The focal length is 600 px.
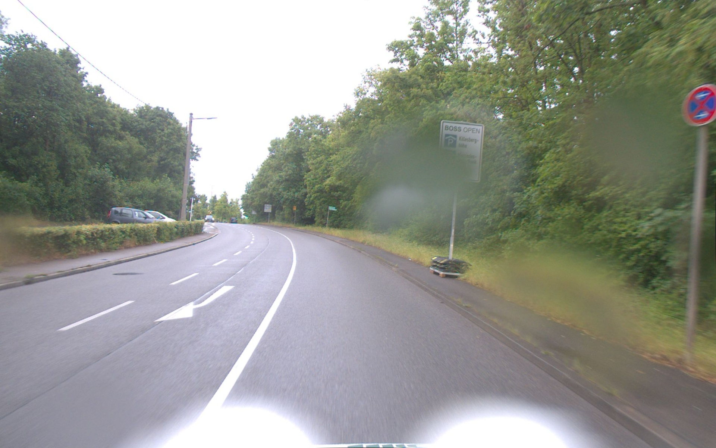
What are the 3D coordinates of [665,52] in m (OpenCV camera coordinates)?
(3.71, -1.97, 7.41)

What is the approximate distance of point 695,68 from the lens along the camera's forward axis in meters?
9.28

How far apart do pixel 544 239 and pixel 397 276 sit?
422cm

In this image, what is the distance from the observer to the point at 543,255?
17.1 meters

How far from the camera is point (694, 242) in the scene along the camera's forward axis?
28.9ft

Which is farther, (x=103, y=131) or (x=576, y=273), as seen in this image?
(x=103, y=131)

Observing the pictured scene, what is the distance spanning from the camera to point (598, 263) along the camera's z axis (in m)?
13.9

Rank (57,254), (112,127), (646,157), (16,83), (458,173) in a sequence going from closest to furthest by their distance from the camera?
1. (646,157)
2. (458,173)
3. (57,254)
4. (16,83)
5. (112,127)

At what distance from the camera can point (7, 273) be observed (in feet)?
48.2

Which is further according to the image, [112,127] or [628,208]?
[112,127]

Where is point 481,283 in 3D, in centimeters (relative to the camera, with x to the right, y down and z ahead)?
(282, 144, 1445)

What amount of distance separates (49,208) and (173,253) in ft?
97.1

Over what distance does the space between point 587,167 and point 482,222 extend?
10409 mm

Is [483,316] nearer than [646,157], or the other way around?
[483,316]

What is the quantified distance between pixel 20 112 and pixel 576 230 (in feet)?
153

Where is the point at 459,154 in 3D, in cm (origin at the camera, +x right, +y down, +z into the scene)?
(277, -183, 1737)

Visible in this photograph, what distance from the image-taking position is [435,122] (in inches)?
1137

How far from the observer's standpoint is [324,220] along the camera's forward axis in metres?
75.2

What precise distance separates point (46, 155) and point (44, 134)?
167 centimetres

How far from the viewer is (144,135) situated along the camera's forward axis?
79.0 metres

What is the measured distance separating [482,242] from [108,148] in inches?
2036

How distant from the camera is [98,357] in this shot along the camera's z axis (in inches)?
262

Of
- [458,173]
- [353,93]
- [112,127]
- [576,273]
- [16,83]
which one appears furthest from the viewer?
[112,127]
